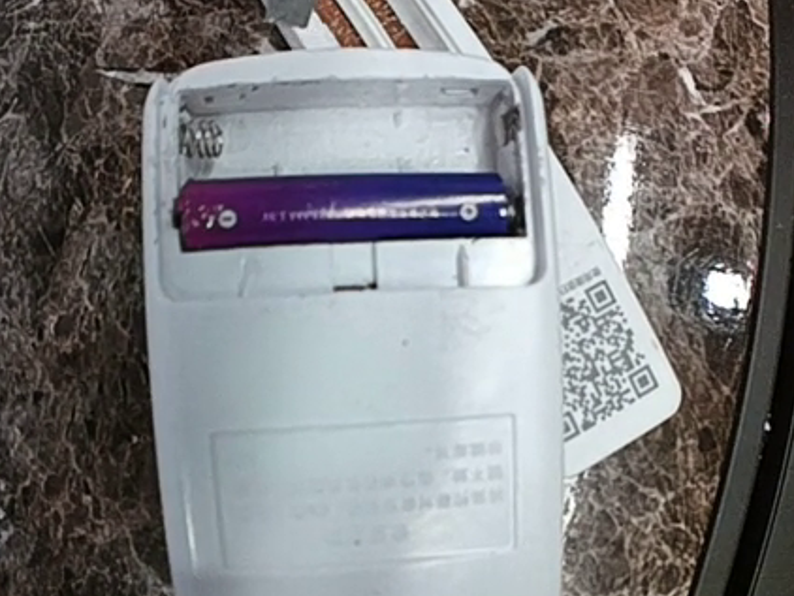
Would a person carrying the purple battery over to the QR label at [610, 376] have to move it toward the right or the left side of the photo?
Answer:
right
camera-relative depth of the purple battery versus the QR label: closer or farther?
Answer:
closer
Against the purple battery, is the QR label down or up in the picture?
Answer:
down
